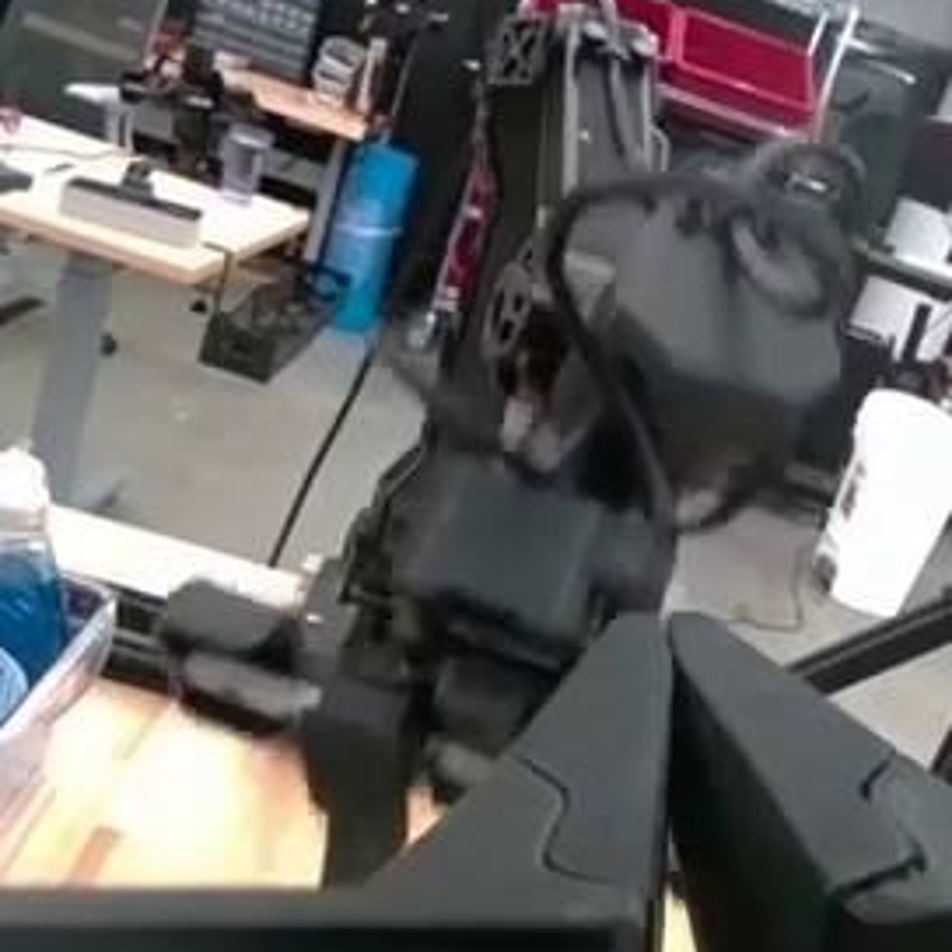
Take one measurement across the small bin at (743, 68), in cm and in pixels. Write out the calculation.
Actual span ≈ 50.9 cm
Opposite edges: (679, 49), (815, 94)
Span in pixels = sqrt((815 - 679)^2 + (94 - 49)^2) = 143 px
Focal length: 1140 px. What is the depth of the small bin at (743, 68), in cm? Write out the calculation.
Depth = focal length * actual span / span in pixels = 1140 * 50.9 / 143 = 405.8 cm
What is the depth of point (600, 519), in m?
0.310
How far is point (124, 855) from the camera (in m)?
0.540
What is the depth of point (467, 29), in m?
4.227
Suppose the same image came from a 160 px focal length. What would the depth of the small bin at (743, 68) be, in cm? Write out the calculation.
Depth = focal length * actual span / span in pixels = 160 * 50.9 / 143 = 57.0 cm
